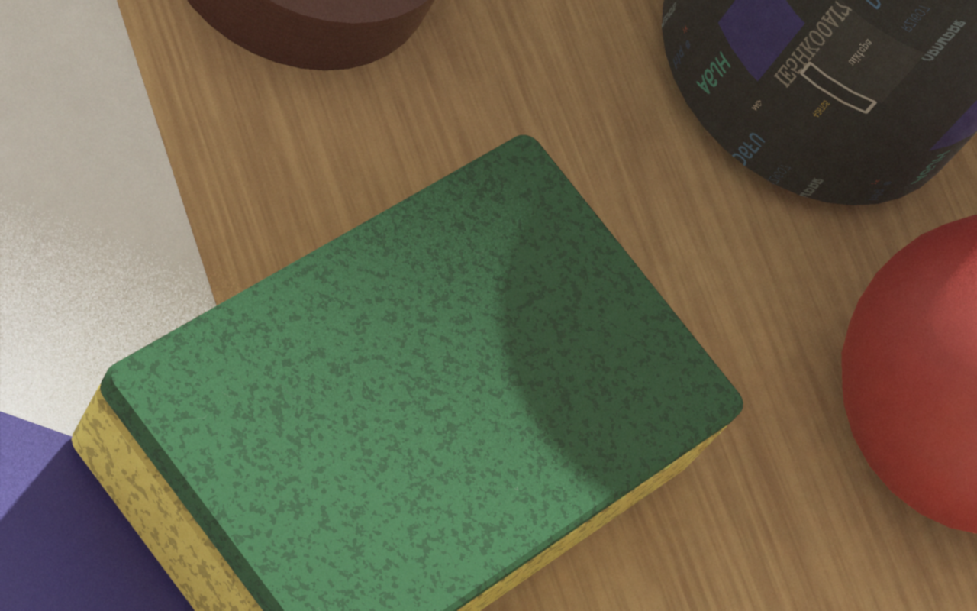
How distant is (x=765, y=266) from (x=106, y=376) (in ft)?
0.564

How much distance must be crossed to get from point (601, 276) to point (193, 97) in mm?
96

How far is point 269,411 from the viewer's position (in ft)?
1.748

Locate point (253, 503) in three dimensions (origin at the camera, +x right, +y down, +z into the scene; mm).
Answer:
(-44, 37, 522)

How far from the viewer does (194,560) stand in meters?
0.530

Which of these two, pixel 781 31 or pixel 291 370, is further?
pixel 781 31

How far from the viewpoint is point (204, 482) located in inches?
20.50

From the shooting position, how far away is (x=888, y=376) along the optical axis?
0.578 meters

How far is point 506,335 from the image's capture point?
56.0cm

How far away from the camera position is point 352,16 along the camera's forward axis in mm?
598

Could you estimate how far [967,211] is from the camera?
66.0 cm

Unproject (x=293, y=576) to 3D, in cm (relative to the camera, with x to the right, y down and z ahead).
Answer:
(-3.6, 5.0, 51.8)

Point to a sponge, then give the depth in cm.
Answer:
(409, 405), 54.4 cm

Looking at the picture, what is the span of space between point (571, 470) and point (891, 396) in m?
0.073

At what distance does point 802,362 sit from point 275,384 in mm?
140

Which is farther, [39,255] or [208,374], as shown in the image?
[39,255]

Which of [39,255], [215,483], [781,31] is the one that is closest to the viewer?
[215,483]

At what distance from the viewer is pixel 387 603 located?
522 mm
